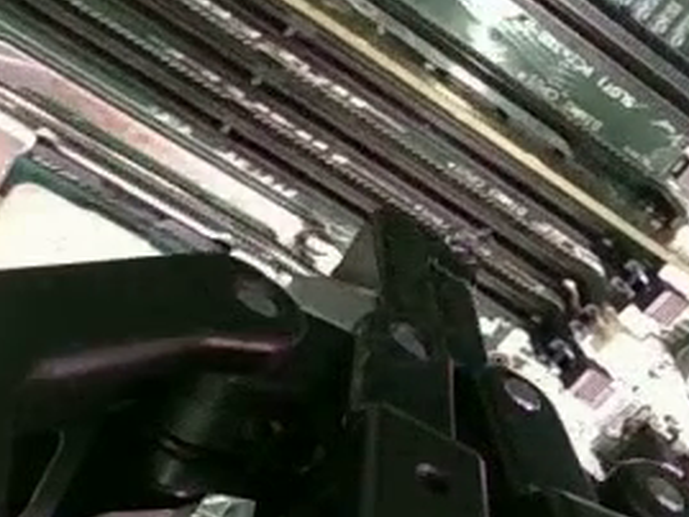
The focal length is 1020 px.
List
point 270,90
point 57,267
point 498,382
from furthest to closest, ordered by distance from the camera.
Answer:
point 270,90 > point 498,382 > point 57,267

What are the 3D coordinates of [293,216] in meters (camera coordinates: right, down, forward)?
(-0.009, -0.008, 0.189)

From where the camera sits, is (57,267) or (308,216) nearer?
(57,267)

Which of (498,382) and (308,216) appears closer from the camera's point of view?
(498,382)

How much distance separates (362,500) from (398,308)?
4.8 cm

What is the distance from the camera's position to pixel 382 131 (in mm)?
181

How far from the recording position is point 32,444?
0.093 meters

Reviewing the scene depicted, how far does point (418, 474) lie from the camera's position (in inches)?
3.62

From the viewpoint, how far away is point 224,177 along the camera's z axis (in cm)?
18.5

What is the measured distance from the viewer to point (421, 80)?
17.3 cm

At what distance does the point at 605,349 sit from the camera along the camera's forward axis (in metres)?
0.183

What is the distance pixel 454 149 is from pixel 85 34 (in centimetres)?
6.5

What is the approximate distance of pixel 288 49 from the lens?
6.75 inches

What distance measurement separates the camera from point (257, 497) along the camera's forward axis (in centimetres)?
11.0

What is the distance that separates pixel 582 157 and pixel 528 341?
0.037 metres

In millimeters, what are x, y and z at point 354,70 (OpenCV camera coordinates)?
(2, -31, 174)

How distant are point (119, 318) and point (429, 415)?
0.034 meters

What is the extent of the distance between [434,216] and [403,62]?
29mm

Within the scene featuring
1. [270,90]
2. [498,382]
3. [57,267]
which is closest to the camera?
[57,267]

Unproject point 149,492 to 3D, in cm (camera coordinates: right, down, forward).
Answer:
(-2.0, 2.4, 10.2)

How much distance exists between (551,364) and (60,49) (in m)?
0.104

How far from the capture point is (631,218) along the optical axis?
0.590ft
